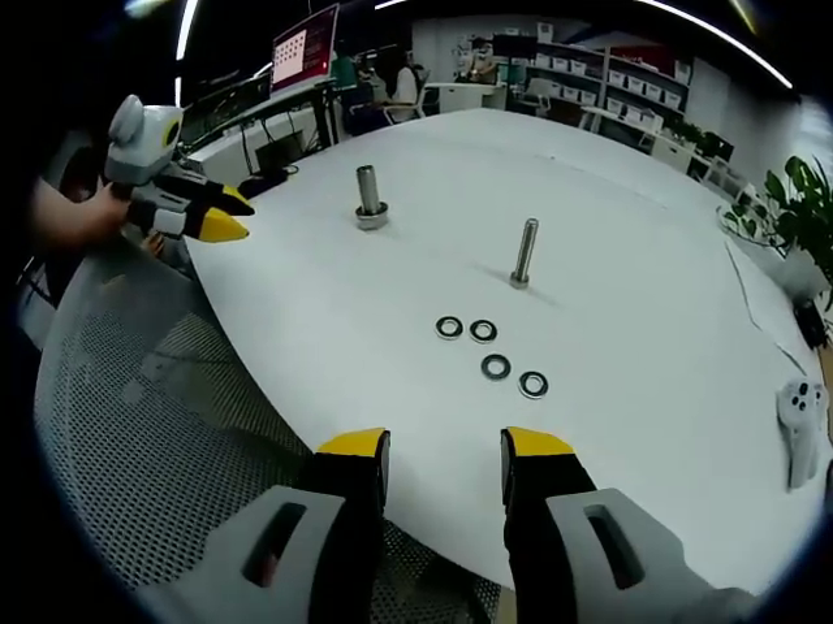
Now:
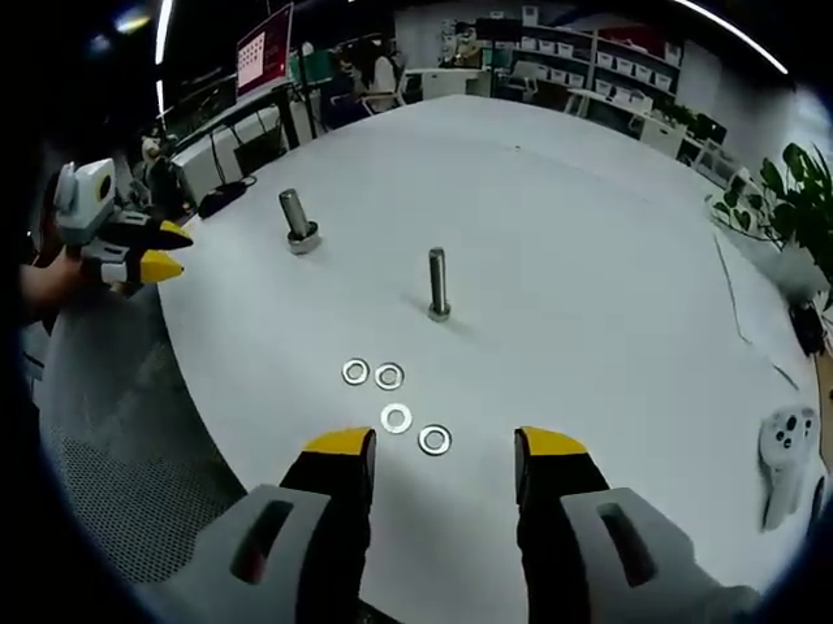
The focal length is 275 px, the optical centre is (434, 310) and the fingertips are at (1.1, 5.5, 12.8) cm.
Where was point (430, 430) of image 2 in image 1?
[528, 377]
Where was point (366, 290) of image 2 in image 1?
[445, 261]
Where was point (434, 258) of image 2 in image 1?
[531, 226]
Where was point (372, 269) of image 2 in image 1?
[447, 245]
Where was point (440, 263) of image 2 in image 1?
[533, 233]
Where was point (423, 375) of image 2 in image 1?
[516, 330]
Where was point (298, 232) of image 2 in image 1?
[368, 208]
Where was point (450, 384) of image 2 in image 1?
[539, 338]
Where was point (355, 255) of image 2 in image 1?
[427, 233]
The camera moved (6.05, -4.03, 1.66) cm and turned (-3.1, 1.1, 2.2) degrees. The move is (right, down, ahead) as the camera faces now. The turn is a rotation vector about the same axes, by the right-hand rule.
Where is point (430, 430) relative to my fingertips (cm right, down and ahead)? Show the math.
Same point in image 1: (528, 377)
Lens distortion: small
Without the rotation = (528, 377) rotated by (3.1, -1.1, -2.2) degrees = (523, 358)
Disparity in x = 523 - 430 = 93 px
Pixels from centre = 523 - 434 = 89 px
Depth = (focal length * move right - pixels from centre * move ahead) / disparity = (275 * 6.05 - 89 * 1.66) / 93 = (1663.75 - 147.74) / 93 = 1516.01 / 93 = 16.3 cm
Right of the camera ~ -0.2 cm
Down from the camera ~ 7.6 cm
From the fingertips = (right, down, depth) - fingertips = (-0.2, 7.6, 16.3) - (1.1, 5.5, 12.8) = (-1.3, 2.1, 3.5) cm
Between the fingers? no
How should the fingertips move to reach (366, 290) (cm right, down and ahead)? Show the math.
Same point in image 1: (445, 261)
Lens distortion: small
Without the rotation = (445, 261) rotated by (3.1, -1.1, -2.2) degrees = (438, 245)
Disparity in x = 438 - 366 = 72 px
Pixels from centre = 438 - 434 = 4 px
Depth = (focal length * move right - pixels from centre * move ahead) / disparity = (275 * 6.05 - 4 * 1.66) / 72 = (1663.75 - 6.64) / 72 = 1657.11 / 72 = 23.0 cm
Right of the camera = (x - centre x) * depth / focal length = (366 - 434) * 23.0 / 275 = -5.7 cm
Down from the camera = (y - centre y) * depth / focal length = (290 - 310) * 23.0 / 275 = -1.7 cm
From the fingertips = (right, down, depth) - fingertips = (-5.7, -1.7, 23.0) - (1.1, 5.5, 12.8) = (-6.8, -7.2, 10.2) cm
Between the fingers? no
